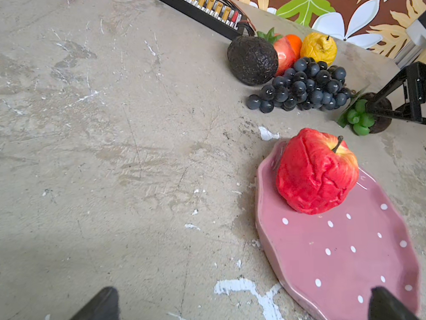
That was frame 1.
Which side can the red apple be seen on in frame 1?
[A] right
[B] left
[A] right
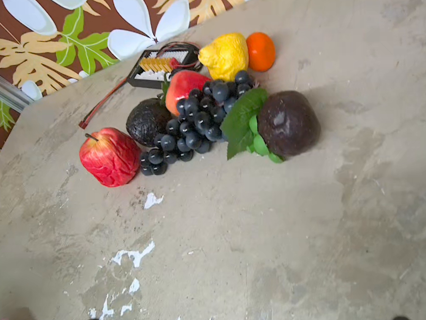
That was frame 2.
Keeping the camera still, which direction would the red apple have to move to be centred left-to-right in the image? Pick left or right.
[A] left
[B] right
[B] right
